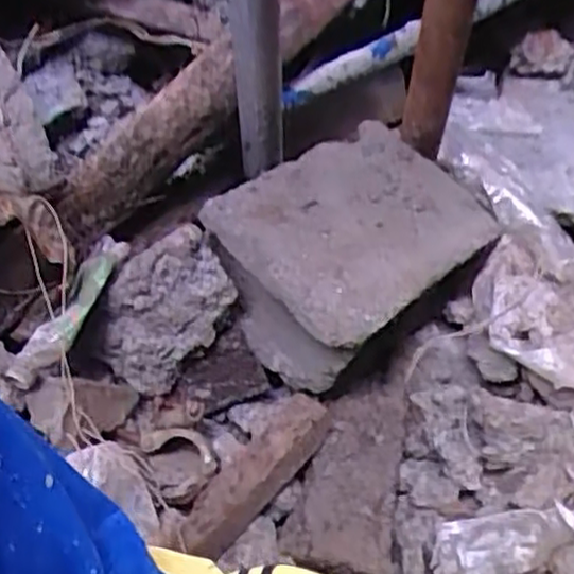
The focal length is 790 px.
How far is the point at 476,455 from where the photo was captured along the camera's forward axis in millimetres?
831

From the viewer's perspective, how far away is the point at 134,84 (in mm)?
1020

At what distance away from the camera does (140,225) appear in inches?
35.25

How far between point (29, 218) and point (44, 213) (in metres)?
0.015

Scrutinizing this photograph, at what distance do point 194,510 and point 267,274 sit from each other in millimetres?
233

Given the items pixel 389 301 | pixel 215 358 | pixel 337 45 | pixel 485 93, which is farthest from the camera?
pixel 485 93

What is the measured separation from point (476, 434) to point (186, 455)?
305 millimetres

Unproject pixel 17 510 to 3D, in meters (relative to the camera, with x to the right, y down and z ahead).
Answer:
(-0.113, 0.094, 0.322)

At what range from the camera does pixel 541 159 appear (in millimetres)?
1007

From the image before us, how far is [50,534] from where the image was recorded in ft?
1.138

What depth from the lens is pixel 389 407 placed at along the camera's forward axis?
2.724 ft

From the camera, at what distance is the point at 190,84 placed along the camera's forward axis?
891mm

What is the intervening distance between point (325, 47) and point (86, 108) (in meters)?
0.308

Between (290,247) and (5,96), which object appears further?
(5,96)

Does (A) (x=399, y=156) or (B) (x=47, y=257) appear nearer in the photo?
(B) (x=47, y=257)

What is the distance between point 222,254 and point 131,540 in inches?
16.01

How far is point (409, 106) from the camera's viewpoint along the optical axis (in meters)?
0.839

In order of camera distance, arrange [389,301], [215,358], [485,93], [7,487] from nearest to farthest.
1. [7,487]
2. [389,301]
3. [215,358]
4. [485,93]

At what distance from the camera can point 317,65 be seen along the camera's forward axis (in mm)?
947

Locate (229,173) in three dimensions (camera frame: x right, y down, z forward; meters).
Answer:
(-0.075, -0.147, 1.023)

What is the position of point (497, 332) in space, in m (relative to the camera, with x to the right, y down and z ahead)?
(0.217, 0.047, 0.824)

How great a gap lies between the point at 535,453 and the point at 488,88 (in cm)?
48.5

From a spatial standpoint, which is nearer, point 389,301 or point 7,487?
point 7,487
